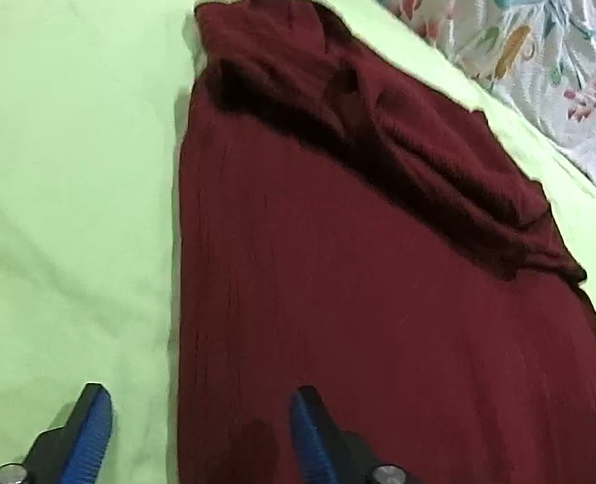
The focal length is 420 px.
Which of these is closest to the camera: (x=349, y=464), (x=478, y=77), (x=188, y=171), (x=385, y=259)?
(x=349, y=464)

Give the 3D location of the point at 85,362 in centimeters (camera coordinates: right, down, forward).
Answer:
(-7.3, 4.2, 12.8)

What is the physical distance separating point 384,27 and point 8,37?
0.477m

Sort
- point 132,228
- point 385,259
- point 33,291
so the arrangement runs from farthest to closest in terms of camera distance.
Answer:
point 385,259 → point 132,228 → point 33,291

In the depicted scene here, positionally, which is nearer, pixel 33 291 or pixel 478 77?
pixel 33 291

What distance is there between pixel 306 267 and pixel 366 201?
8.6 cm

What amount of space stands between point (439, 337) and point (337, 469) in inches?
6.62

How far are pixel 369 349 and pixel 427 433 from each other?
53mm

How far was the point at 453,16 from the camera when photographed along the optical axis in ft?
1.914

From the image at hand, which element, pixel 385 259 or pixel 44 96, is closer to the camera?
pixel 44 96

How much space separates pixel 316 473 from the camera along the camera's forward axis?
0.289 feet

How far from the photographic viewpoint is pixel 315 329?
18.5 cm

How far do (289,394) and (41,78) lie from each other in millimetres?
207

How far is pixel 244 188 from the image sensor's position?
0.684 ft

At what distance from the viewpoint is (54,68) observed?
19.9 centimetres

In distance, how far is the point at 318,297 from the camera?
0.644 feet

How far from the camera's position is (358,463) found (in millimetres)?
83

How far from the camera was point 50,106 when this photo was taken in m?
0.182

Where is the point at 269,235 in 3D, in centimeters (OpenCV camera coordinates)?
(-1.4, -0.3, 19.9)

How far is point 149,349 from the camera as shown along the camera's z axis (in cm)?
14.5

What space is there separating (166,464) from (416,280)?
18.0 cm

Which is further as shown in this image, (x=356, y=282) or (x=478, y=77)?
(x=478, y=77)

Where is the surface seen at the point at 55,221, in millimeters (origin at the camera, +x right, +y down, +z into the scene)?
(-97, -10, 150)
